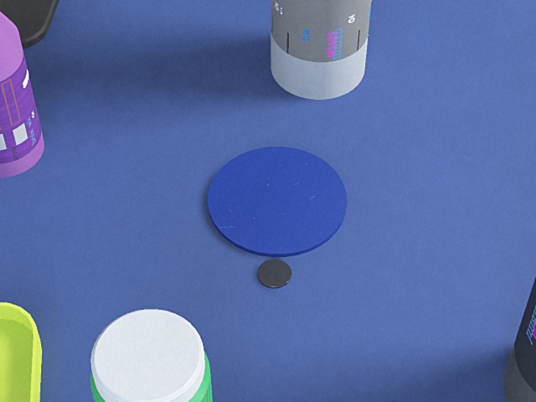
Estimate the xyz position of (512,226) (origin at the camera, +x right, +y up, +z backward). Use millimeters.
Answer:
(174, -18, -786)

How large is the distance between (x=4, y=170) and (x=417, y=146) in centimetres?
30.9

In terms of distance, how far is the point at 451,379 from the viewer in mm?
706

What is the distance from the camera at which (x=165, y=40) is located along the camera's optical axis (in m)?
0.910

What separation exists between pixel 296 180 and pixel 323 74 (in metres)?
0.093

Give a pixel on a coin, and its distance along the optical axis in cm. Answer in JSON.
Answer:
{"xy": [274, 274], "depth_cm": 75.7}

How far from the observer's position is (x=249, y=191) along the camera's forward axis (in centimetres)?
80.1

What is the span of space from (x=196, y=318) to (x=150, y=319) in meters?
0.175

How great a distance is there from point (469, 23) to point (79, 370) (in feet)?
1.457

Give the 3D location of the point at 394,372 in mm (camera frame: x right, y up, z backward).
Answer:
(81, -110, -710)

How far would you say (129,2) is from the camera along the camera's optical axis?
94.0 cm

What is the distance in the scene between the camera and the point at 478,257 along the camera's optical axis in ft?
2.521

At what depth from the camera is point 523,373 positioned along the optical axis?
660 mm

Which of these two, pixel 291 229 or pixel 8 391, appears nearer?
pixel 8 391

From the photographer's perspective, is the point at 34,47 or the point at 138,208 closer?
the point at 138,208

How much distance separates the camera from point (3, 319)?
0.732 meters

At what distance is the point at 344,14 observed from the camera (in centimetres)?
80.3
